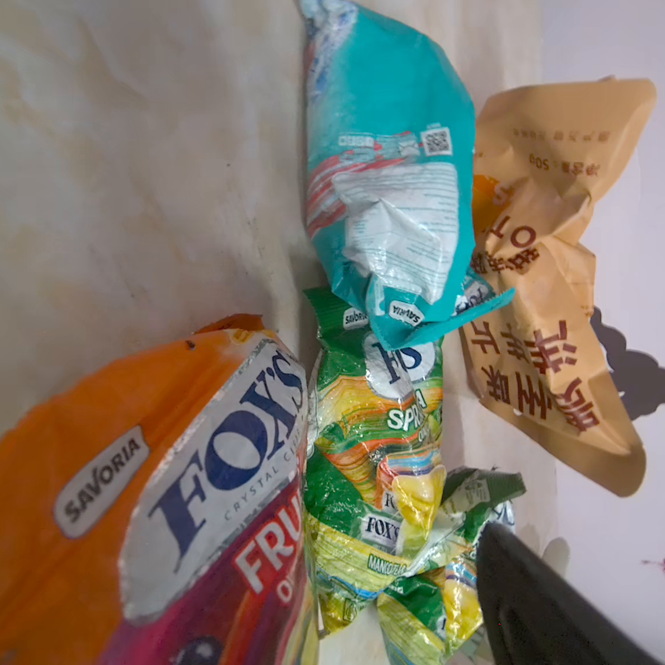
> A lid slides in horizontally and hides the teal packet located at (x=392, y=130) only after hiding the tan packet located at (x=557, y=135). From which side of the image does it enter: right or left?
right
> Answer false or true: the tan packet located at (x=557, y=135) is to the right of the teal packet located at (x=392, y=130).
true
